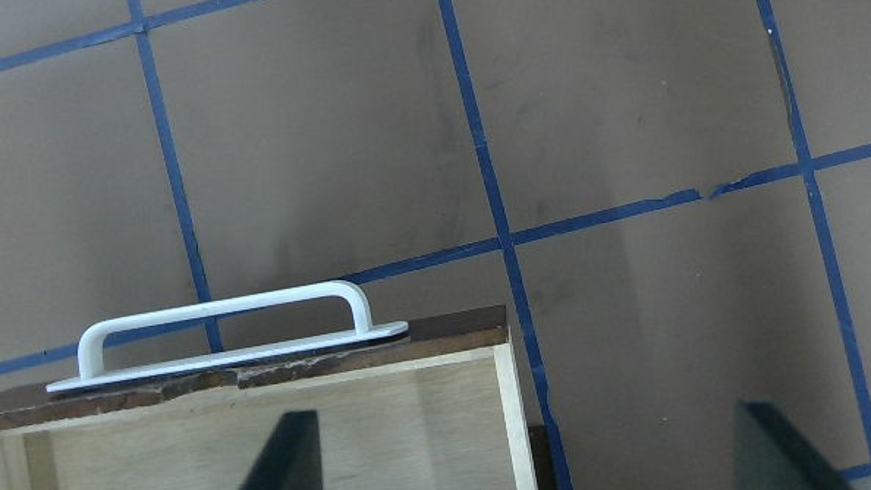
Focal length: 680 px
So how far away from us is the handle near (337, 288) in this picture?
(A) 175 cm
(B) 105 cm
(C) 38 cm
(D) 63 cm
C

The handle near (337, 288) is to the right of the end effector, true?
(A) Yes
(B) No
B

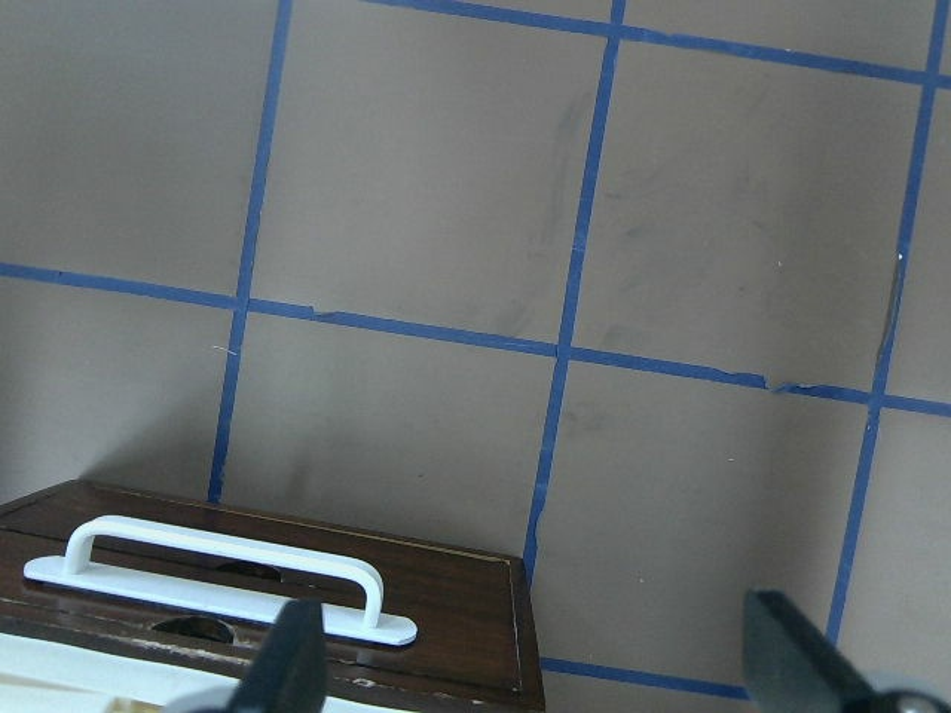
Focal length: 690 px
So how far away from us is the handle near (70, 571) in this picture?
(A) 15 cm
(B) 36 cm
(C) 23 cm
(D) 10 cm
B

The handle near (70, 571) is to the right of the end effector, true?
(A) No
(B) Yes
A

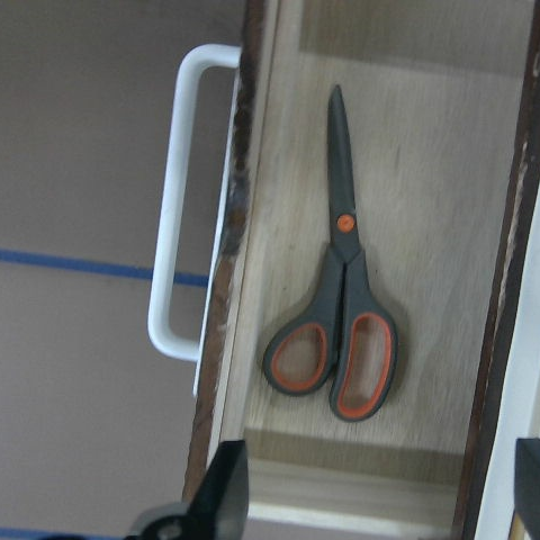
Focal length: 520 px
So how far away from us is the drawer near (429, 73) in this picture?
(A) 6 cm
(B) 10 cm
(C) 29 cm
(D) 17 cm
C

The drawer near (429, 73) is to the right of the end effector, true?
(A) No
(B) Yes
B

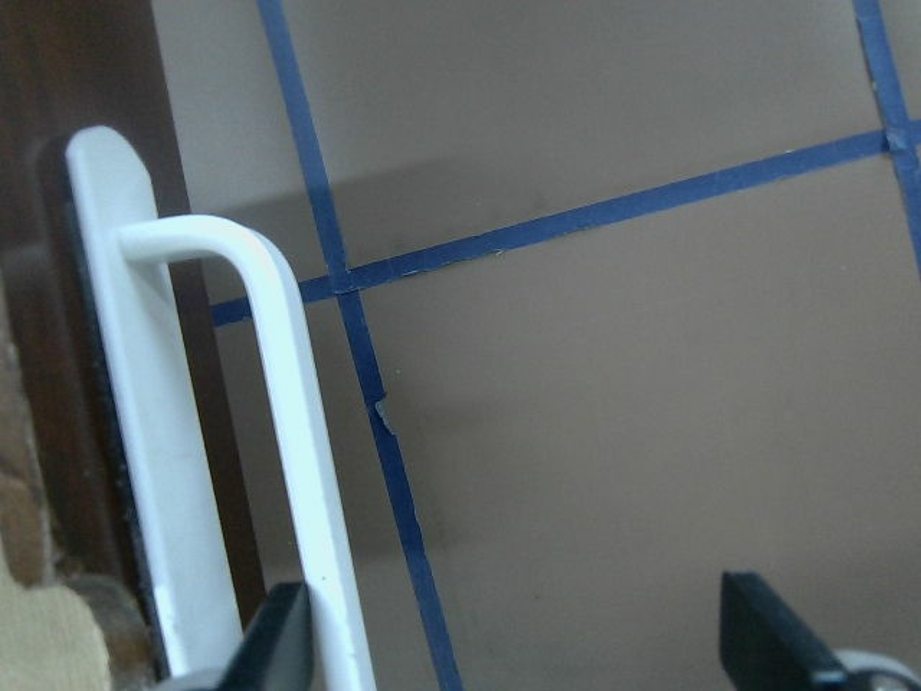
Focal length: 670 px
So how far away from us is the handle near (130, 244) in this picture?
(A) 23 cm
(B) 13 cm
B

The handle near (130, 244) is to the right of the end effector, true?
(A) No
(B) Yes
A

